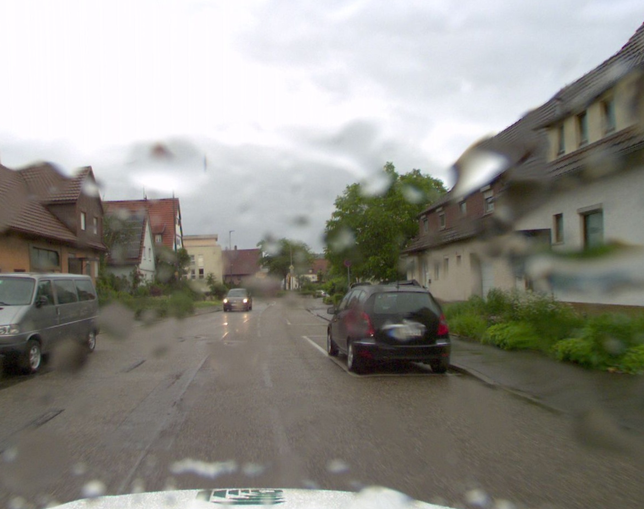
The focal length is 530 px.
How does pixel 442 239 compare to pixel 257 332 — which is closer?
pixel 257 332

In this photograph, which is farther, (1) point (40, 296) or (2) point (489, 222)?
(2) point (489, 222)

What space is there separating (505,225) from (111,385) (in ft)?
47.9

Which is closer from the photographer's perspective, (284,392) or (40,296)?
(284,392)

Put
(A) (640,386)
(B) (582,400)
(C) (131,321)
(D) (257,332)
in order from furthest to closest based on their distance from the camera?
1. (C) (131,321)
2. (D) (257,332)
3. (A) (640,386)
4. (B) (582,400)

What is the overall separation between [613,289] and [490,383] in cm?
646

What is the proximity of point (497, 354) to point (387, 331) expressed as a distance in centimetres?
308

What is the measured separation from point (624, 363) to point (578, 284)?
615cm

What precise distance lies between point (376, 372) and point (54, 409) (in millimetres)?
5493

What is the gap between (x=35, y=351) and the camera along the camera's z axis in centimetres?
910

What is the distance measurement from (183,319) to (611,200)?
61.1 feet

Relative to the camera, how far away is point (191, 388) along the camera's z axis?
25.7ft

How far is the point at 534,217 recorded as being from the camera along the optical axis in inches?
691

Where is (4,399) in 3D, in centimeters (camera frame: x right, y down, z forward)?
(-448, 201, 674)

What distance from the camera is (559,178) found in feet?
52.7

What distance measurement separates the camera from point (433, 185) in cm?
3729

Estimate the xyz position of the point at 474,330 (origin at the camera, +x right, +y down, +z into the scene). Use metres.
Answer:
(3.73, 1.96, 14.45)

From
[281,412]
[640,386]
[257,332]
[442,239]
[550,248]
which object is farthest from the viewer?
[442,239]

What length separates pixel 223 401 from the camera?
6944 mm

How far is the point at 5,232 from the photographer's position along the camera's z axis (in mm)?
19469

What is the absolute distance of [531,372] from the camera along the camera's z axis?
9463 mm

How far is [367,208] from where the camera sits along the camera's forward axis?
36.0m

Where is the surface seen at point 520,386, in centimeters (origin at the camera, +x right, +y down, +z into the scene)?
(286, 198, 852)
